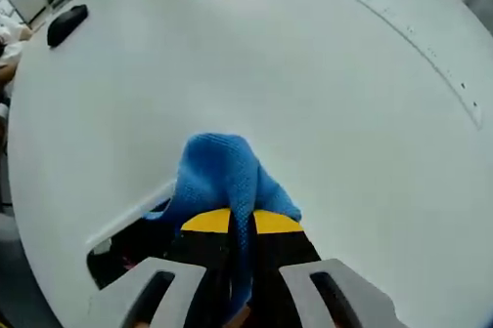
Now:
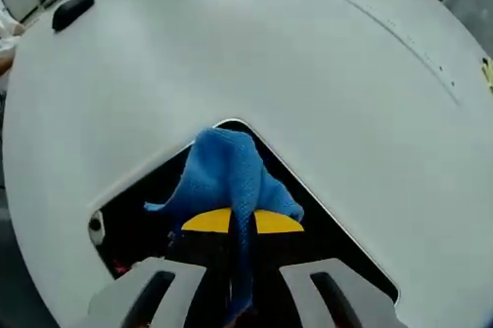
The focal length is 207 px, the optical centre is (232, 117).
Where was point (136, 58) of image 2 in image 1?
[128, 82]
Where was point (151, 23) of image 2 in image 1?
[144, 39]
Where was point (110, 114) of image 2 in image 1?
[103, 146]
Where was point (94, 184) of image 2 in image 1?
[92, 215]
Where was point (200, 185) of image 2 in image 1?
moved
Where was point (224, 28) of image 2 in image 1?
[221, 45]
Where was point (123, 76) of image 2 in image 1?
[115, 103]
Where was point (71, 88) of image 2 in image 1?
[68, 112]
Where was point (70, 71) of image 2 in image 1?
[67, 93]
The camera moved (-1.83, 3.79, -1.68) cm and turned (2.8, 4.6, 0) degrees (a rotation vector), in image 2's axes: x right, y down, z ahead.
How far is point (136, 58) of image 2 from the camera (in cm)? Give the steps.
In image 1: (128, 82)
Lens distortion: too large to triangulate
Depth ~ 20.4 cm
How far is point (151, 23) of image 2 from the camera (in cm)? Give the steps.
In image 1: (144, 39)
Lens distortion: too large to triangulate
Depth ~ 23.2 cm
